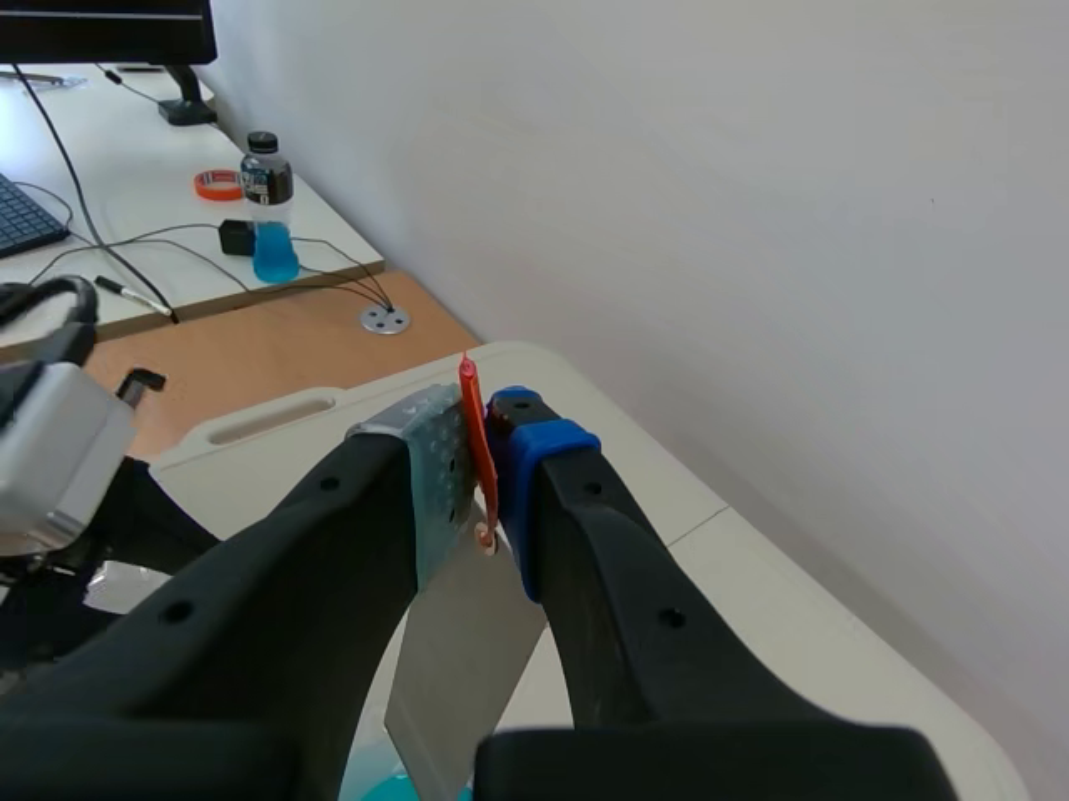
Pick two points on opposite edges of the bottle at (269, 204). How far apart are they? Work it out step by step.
Real span ≈ 22.4 cm
Endpoints: (262, 133), (278, 280)
Span in pixels = √((278 − 262)² + (280 − 133)²) = 148 px
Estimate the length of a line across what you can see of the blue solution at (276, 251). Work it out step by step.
Real span ≈ 9.3 cm
Endpoints: (276, 222), (276, 282)
Span in pixels = 282 − 222 = 60 px
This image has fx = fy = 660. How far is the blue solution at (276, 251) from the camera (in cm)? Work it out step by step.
Depth = focal length × real span / span in pixels = 660 × 9.3 / 60 = 102.3 cm
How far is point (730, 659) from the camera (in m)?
0.061
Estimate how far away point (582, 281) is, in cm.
79.5
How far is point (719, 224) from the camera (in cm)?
62.3
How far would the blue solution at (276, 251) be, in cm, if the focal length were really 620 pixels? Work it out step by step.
Depth = focal length × real span / span in pixels = 620 × 9.3 / 60 = 96.1 cm
